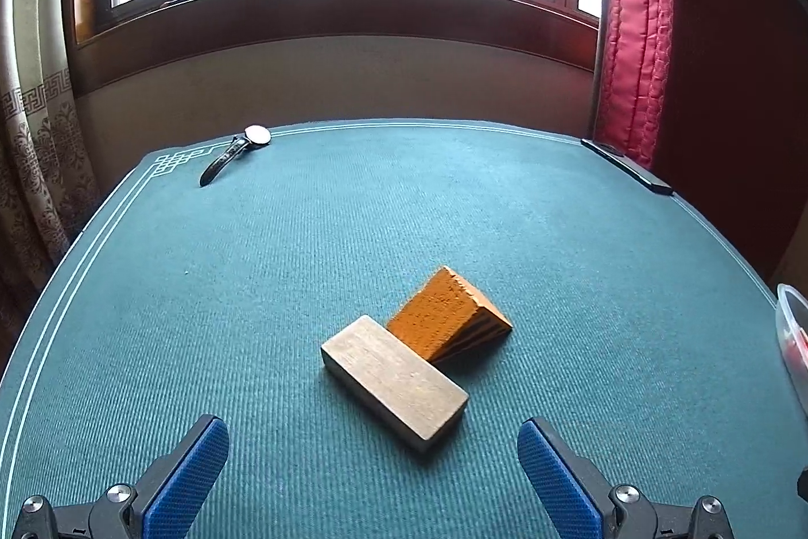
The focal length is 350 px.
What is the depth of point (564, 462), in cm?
7.9
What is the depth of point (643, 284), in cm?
20.2
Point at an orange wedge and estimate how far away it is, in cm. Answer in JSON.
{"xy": [448, 314], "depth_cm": 14.8}
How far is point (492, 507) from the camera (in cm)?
11.1
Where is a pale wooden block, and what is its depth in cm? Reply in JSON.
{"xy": [395, 383], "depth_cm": 13.3}
